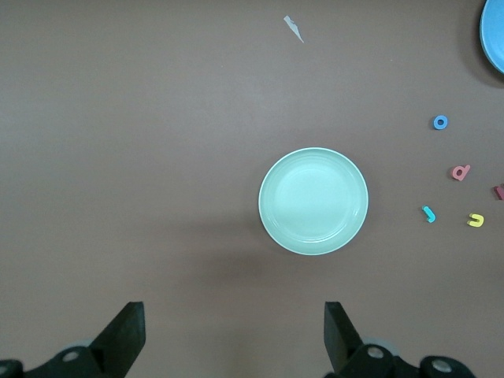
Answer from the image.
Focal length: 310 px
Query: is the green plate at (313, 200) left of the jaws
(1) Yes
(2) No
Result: (2)
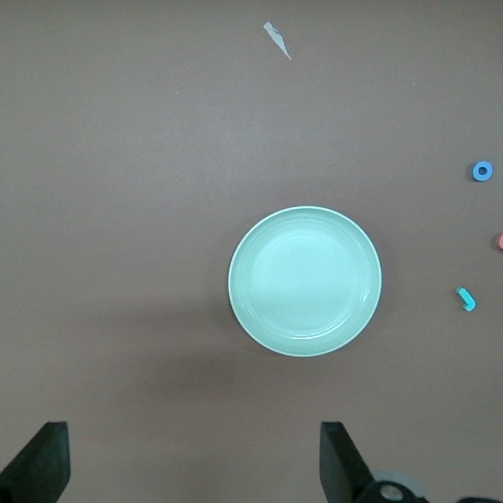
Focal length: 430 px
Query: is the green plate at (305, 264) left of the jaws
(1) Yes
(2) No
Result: (2)
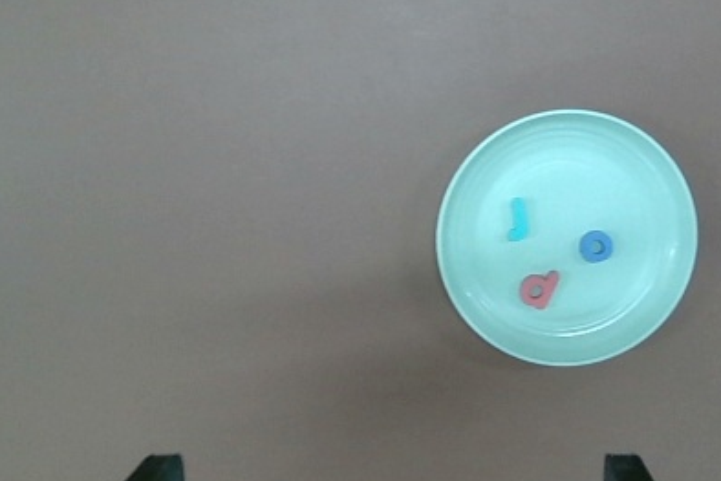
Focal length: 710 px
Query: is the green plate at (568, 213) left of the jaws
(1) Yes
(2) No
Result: (2)
